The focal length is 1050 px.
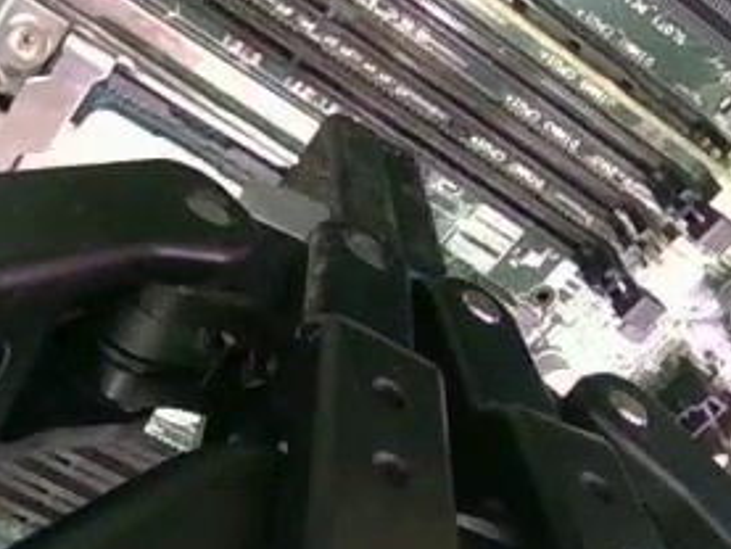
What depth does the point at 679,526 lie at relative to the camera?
0.109 meters

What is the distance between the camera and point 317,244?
0.119m

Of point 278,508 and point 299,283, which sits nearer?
point 278,508

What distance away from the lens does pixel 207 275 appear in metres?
0.106

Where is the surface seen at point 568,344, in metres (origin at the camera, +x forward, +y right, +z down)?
(0.230, 0.043, 0.015)

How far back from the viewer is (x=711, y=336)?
23.2cm

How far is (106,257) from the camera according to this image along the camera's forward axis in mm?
96

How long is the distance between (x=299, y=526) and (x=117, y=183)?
4.6 centimetres

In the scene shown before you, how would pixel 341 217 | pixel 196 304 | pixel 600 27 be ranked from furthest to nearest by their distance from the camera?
pixel 600 27 → pixel 341 217 → pixel 196 304

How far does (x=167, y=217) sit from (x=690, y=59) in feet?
0.418

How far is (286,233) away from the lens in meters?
0.125

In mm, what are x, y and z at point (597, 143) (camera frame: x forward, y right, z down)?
(202, 44, -25)

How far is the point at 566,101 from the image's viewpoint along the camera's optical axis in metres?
0.199

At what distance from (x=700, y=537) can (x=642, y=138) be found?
110 millimetres

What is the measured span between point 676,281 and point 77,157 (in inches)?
4.53

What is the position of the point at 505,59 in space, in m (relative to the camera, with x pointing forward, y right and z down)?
(0.194, 0.025, -0.040)

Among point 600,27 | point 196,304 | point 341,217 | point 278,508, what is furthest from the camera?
point 600,27

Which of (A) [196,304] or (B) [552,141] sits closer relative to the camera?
(A) [196,304]

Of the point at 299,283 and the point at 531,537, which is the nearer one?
the point at 531,537

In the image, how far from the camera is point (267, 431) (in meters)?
0.096

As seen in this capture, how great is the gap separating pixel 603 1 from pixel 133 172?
11.3 centimetres

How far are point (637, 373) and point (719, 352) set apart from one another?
18mm

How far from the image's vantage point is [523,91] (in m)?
0.195
